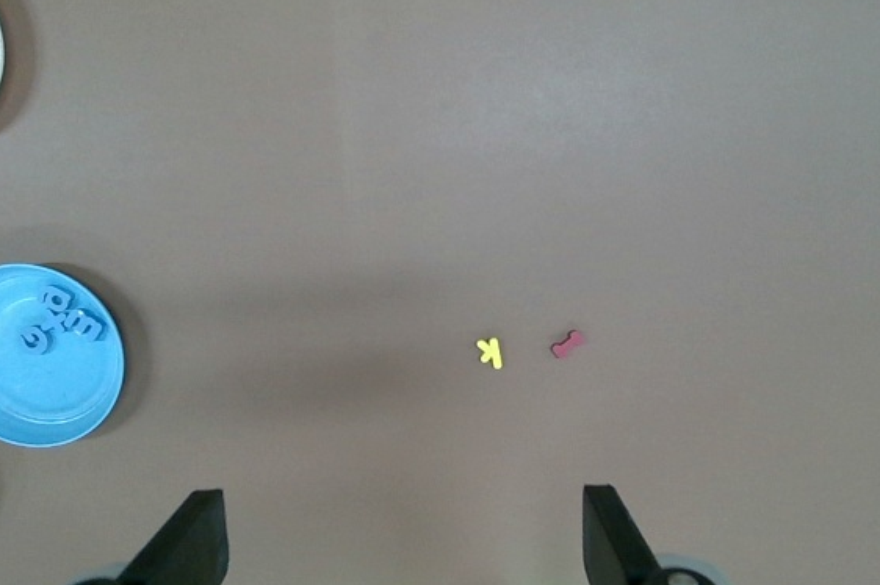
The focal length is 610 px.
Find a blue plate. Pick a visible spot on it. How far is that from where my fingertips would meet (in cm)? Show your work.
Where the fingertips would meet: pixel (405, 498), depth ≈ 16.4 cm
Blue plate: pixel (32, 357), depth ≈ 64.5 cm
Forward = object depth - fingertip depth = 64.5 - 16.4 = 48.1 cm
Right of the fingertips ≈ -43.3 cm
Down from the fingertips ≈ 2.6 cm
Distance = sqrt(forward^2 + right^2 + down^2) = sqrt(48.1^2 + (-43.3)^2 + 2.6^2) = 64.8 cm
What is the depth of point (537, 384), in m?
0.651
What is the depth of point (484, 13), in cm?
58.8
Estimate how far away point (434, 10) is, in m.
0.588
